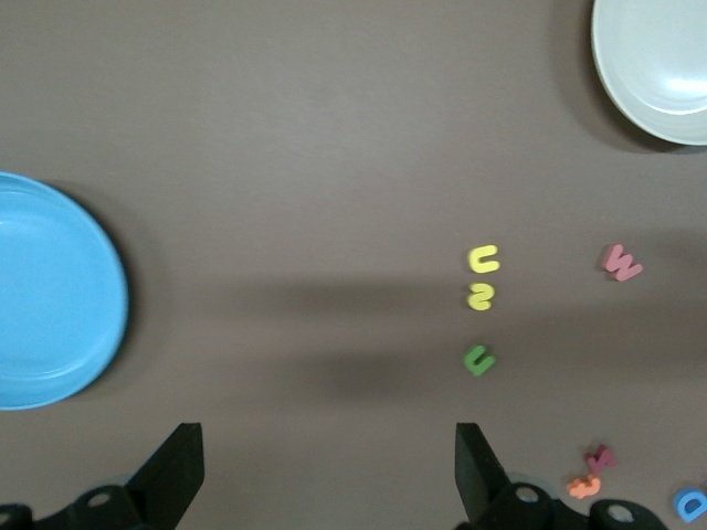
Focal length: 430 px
Tell me how to nudge the arm so it's aiming right at the blue plate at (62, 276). Use centimeters. Leave out the unit. Count right and up as positive.
[-24.3, 3.9]

What's the z-distance of the blue plate from the camera? Use centimeters. Leave out the unit.
36.4

